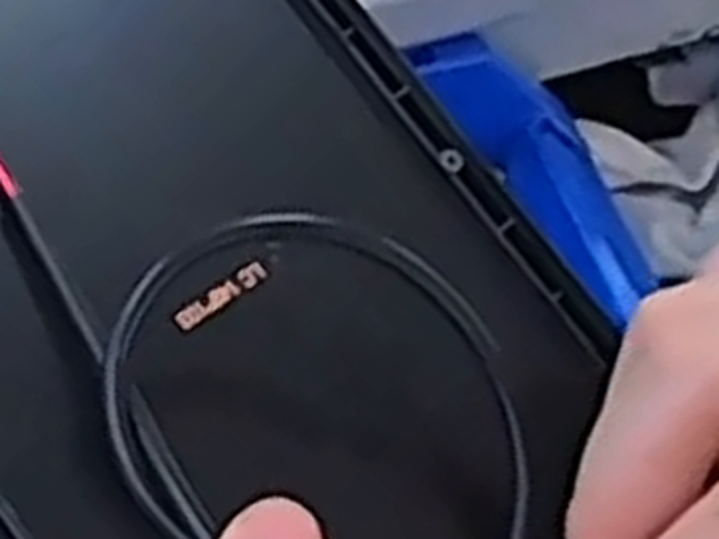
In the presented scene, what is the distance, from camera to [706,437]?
231 mm

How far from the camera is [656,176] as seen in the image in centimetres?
47.0

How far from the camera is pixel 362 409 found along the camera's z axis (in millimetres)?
251

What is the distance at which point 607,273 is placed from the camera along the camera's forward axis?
42.1 centimetres

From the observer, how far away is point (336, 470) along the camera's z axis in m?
0.243

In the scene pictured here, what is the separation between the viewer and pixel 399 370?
257 millimetres

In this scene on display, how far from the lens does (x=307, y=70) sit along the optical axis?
27.4cm
